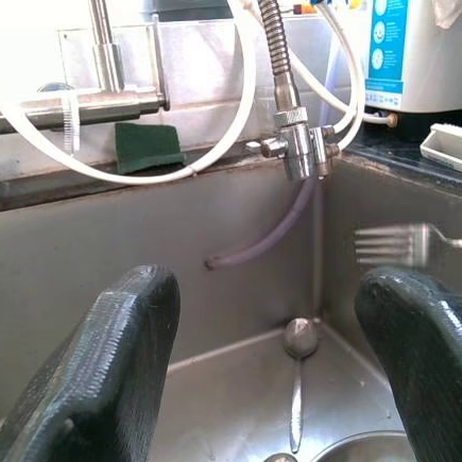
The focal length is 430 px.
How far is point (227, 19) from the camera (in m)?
0.44
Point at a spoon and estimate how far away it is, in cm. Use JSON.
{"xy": [301, 340], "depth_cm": 48.7}
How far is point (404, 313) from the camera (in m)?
0.08
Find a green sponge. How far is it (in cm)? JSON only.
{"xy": [142, 146], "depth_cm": 41.8}
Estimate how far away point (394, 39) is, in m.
0.41
